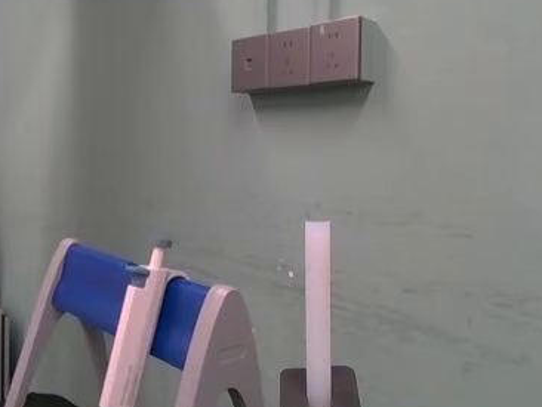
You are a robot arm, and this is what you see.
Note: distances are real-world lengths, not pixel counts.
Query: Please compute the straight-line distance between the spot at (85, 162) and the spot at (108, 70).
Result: A straight line from the spot at (85, 162) to the spot at (108, 70) would be 23.1 cm long.
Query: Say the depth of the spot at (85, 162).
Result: From where the picture was taken, the spot at (85, 162) is about 139.0 cm away.
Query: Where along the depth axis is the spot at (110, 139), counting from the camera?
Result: From the lens, the spot at (110, 139) is about 130.9 cm away.
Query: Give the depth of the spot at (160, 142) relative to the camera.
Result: The estimated depth of the spot at (160, 142) from the camera is 116.5 cm.
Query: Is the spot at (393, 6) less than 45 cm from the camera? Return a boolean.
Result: false
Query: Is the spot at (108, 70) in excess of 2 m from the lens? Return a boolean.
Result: false
